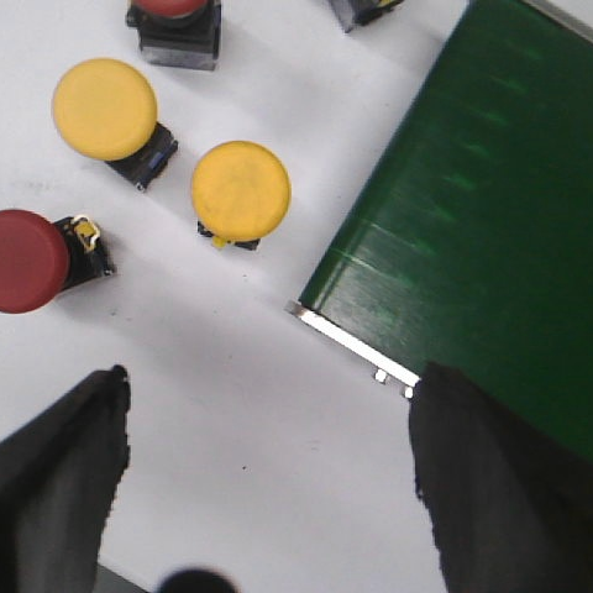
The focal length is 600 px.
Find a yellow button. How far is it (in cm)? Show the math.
Position in the image: (103, 101)
Opposite edges: (53, 109), (156, 109)
Apparent size = 156 - 53 = 103 px
Physical size ≈ 3.7 cm
Distance = focal length · physical size / apparent size = 600 · 3.7 / 103 = 21.6 cm
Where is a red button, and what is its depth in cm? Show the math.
Position in the image: (15, 252)
Opposite edges: (14, 210), (14, 313)
Apparent size = 313 - 210 = 103 px
Physical size ≈ 3.7 cm
Distance = focal length · physical size / apparent size = 600 · 3.7 / 103 = 21.6 cm
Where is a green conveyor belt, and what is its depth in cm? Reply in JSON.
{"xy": [498, 252], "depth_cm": 23.9}
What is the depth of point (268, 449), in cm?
30.0
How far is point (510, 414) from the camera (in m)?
0.10
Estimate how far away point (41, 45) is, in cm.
29.8
